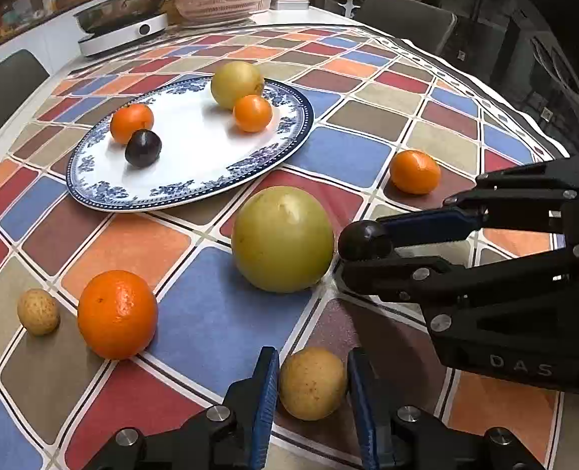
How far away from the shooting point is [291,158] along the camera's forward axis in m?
0.222

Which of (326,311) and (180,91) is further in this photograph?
(180,91)

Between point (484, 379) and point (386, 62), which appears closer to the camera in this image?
point (484, 379)

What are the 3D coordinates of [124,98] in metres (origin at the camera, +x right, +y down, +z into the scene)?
(-0.213, -0.182, 0.330)

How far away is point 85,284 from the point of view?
0.152 meters

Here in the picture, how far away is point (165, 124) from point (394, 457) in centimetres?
29.5

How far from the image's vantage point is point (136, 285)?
0.120 meters

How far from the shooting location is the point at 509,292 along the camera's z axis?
8.0 cm

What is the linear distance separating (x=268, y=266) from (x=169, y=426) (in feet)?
0.270

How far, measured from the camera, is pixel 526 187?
0.118m

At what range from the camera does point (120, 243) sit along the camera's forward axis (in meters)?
0.171

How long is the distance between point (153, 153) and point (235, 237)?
4.96 inches

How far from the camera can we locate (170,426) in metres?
0.105

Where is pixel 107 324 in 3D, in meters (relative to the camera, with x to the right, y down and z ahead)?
(-0.075, 0.033, 0.106)

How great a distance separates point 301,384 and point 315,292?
5.8 cm

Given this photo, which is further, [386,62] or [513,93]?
[513,93]

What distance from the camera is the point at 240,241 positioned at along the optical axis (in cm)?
13.1

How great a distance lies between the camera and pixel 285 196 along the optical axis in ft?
0.439

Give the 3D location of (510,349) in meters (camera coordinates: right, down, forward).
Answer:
(0.060, 0.029, 0.064)

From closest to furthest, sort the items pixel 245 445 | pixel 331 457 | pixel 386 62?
pixel 245 445
pixel 331 457
pixel 386 62

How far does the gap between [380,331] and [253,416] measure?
3.20 inches

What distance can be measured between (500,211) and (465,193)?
0.021 metres

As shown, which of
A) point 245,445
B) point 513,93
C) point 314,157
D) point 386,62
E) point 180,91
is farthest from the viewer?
point 513,93
